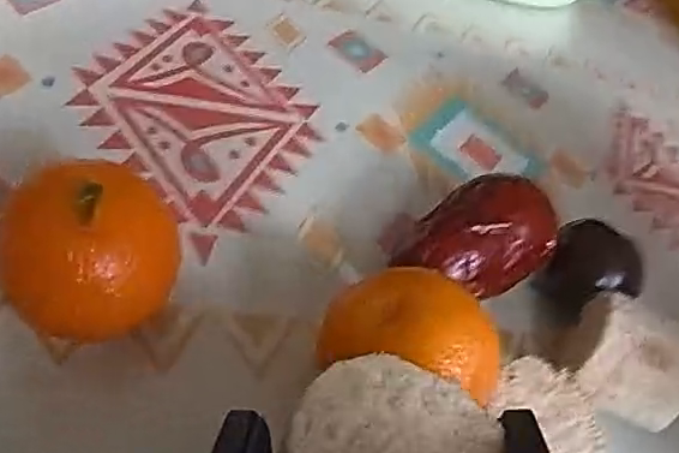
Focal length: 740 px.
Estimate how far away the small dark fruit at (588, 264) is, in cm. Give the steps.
Real span ≈ 3.0 cm
Edge pixels: (535, 286), (636, 246)
Span in pixels = √((636 − 535)² + (286 − 246)²) = 109 px
Depth = focal length × real span / span in pixels = 740 × 3.0 / 109 = 20.4 cm
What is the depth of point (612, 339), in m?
0.165
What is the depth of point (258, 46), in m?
0.235
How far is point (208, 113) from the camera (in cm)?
20.2
